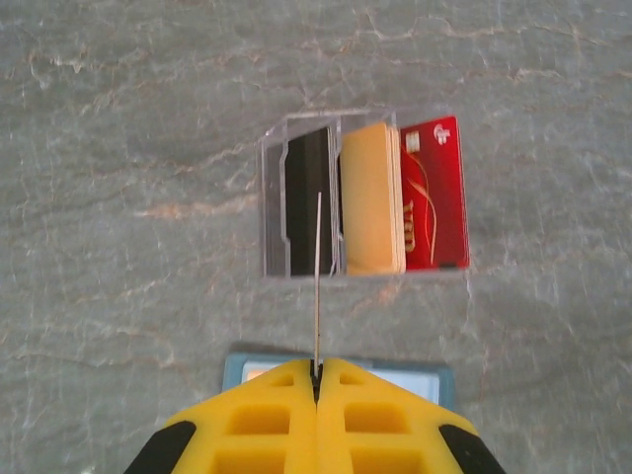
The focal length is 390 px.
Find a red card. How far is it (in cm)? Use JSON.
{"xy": [435, 221], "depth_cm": 22.7}
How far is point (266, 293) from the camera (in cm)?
27.0
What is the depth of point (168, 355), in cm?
25.9
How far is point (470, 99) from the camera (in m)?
0.304
